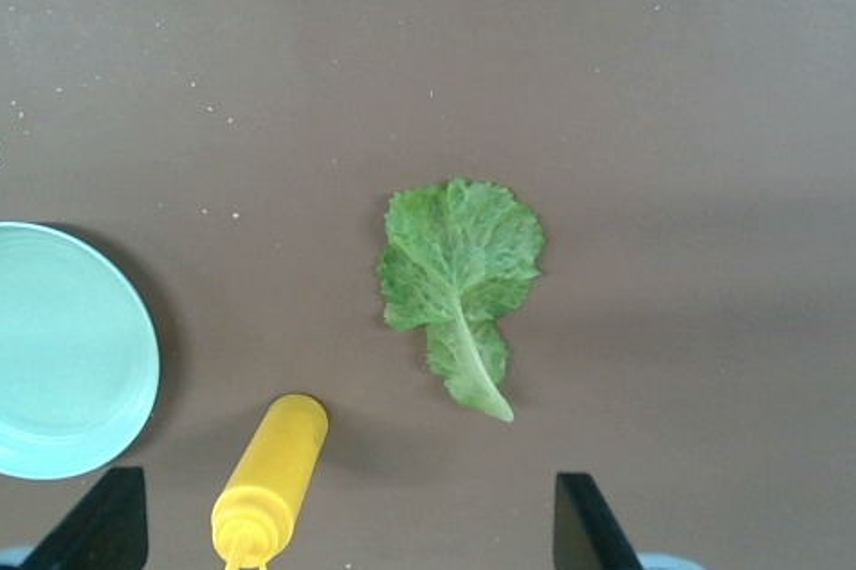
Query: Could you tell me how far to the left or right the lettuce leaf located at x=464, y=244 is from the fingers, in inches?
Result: 2.2in right
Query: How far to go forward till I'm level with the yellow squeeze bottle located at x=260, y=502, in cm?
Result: Approximately 21.1cm
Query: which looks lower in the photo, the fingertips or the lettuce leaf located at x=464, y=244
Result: The fingertips
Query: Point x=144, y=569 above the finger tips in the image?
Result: No
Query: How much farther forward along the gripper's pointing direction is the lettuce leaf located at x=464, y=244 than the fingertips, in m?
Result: Approximately 0.320m
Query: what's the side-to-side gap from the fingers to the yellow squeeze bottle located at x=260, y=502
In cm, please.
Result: 6.6cm left
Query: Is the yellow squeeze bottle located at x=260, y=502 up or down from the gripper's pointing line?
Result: Down
